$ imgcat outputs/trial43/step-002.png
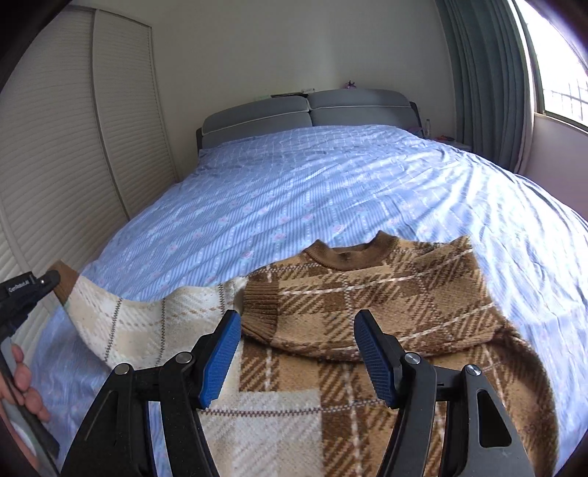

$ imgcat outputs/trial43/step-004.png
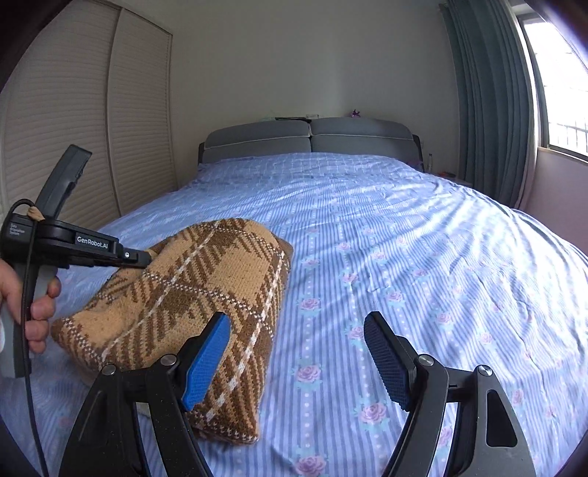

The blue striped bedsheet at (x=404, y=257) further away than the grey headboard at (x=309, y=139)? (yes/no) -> no
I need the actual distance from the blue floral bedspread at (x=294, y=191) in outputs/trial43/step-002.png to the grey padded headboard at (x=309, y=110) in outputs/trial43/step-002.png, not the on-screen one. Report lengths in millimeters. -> 1365 mm
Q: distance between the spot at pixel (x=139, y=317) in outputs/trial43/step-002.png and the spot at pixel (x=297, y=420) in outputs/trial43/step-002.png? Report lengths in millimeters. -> 275 mm
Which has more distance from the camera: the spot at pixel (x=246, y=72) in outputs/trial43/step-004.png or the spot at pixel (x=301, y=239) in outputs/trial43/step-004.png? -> the spot at pixel (x=246, y=72) in outputs/trial43/step-004.png
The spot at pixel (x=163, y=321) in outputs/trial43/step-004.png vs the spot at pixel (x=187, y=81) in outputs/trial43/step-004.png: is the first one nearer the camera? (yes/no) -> yes
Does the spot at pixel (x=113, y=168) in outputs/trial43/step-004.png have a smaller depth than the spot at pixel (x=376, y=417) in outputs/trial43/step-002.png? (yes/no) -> no
